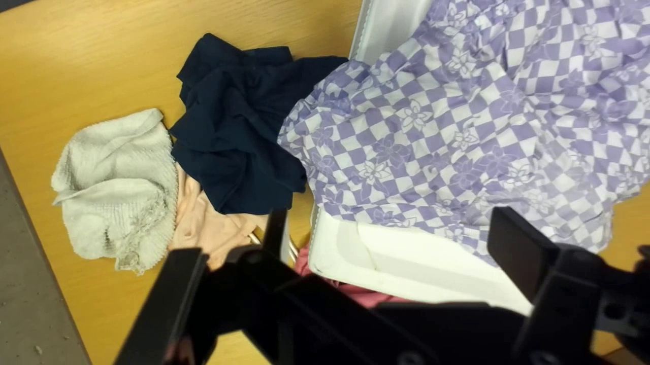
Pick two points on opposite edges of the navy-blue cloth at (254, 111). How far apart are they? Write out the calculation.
True size: about 22.6 cm
Edge pixels: (235, 212), (266, 48)
Size in the image = sqrt((266 - 235)^2 + (212 - 48)^2) = 167 px
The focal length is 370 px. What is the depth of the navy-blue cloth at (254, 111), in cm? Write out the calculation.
Depth = focal length * true size / size in the image = 370 * 22.6 / 167 = 50.1 cm
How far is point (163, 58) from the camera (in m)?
0.530
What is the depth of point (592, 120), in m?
0.327
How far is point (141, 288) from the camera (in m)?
0.597
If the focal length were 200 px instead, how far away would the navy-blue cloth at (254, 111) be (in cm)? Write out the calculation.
Depth = focal length * true size / size in the image = 200 * 22.6 / 167 = 27.1 cm
